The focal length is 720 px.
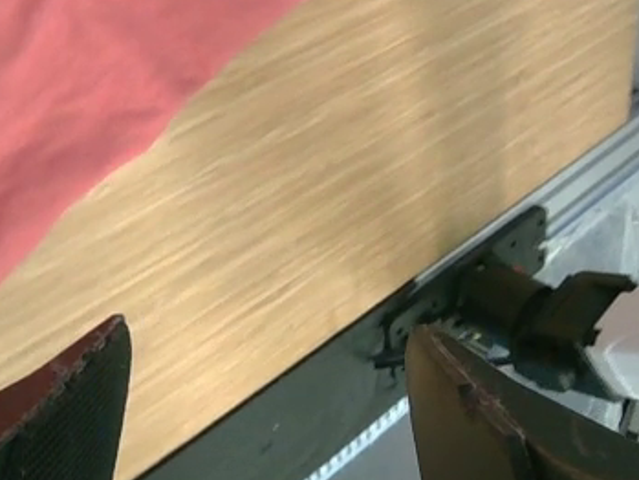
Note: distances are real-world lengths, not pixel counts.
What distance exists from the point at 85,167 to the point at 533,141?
397mm

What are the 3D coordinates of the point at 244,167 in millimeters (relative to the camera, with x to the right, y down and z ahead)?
(-43, -41, 412)

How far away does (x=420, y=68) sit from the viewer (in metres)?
0.481

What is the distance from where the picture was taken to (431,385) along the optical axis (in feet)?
0.415

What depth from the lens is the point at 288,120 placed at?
1.381 ft

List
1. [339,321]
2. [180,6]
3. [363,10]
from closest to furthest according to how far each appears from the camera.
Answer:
[180,6] < [363,10] < [339,321]

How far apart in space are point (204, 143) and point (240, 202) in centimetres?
4.7

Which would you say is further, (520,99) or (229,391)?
(520,99)

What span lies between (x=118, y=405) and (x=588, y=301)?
444mm

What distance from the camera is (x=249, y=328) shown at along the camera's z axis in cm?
46.2

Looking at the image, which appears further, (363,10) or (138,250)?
(363,10)

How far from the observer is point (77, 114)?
0.331m

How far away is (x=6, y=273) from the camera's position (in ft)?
1.087

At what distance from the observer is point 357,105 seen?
0.455 metres

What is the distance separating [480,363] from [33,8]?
257 millimetres

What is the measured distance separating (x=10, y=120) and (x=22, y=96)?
12 millimetres

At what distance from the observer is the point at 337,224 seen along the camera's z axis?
482 mm

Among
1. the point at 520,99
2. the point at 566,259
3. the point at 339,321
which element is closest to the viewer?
the point at 339,321

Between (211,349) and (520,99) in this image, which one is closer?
(211,349)

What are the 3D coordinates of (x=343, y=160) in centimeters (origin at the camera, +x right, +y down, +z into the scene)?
(1.5, -5.1, 46.4)

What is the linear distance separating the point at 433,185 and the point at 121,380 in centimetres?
42.4

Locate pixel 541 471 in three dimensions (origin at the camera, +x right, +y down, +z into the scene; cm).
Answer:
(2.3, 2.4, 7.6)

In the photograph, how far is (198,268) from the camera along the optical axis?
16.40 inches
